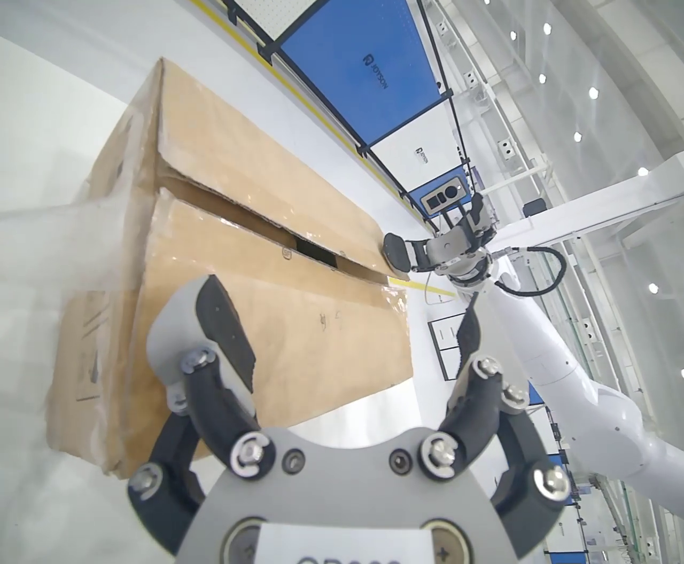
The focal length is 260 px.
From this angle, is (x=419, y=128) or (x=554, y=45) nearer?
(x=419, y=128)

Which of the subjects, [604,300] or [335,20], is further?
[604,300]

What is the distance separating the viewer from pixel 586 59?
379.9 cm

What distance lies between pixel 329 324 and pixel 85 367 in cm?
15.2

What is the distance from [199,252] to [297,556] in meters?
0.12

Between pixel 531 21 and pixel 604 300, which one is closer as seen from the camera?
pixel 531 21

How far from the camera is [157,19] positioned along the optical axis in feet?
3.69

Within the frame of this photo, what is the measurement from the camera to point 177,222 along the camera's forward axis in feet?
0.38

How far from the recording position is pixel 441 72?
7.895 feet

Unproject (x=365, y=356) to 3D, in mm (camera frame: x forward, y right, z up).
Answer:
(255, 19, -74)

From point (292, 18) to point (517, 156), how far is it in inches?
218.94

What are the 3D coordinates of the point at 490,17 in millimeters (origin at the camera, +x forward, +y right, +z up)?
(4564, 2846, 5250)

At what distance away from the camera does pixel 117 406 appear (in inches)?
3.66

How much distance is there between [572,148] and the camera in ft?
16.21

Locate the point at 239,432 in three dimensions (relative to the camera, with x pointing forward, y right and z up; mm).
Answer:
(64, -27, -38)

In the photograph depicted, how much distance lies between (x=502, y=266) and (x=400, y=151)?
3.45 meters

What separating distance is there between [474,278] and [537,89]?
7.39 meters

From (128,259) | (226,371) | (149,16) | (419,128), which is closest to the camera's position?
(226,371)

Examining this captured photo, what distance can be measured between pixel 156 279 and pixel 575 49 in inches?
272.64

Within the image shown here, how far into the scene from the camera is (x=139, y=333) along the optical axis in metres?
0.10

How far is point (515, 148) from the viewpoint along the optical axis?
5295 mm

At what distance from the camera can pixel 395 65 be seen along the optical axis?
7.328ft

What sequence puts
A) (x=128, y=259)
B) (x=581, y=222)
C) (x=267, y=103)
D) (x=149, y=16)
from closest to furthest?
(x=128, y=259)
(x=149, y=16)
(x=267, y=103)
(x=581, y=222)
